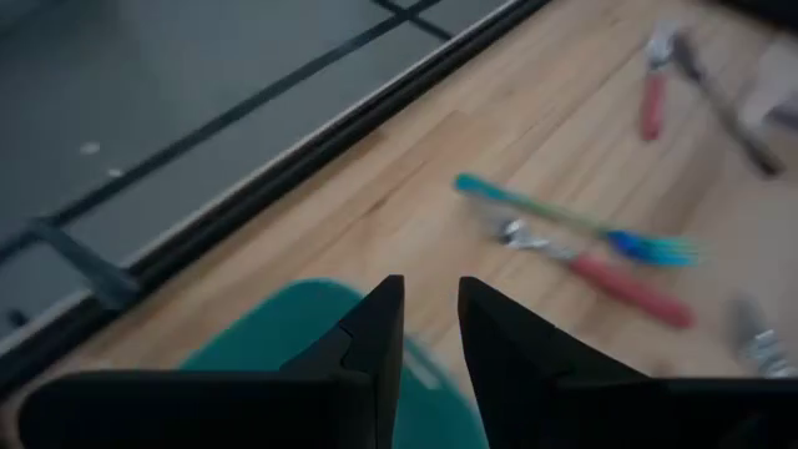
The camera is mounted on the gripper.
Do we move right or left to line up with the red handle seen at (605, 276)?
right

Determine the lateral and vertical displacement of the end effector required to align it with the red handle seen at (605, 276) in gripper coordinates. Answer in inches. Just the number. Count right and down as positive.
5.8, 3.4

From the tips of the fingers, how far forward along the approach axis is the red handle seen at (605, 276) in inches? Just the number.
7.3

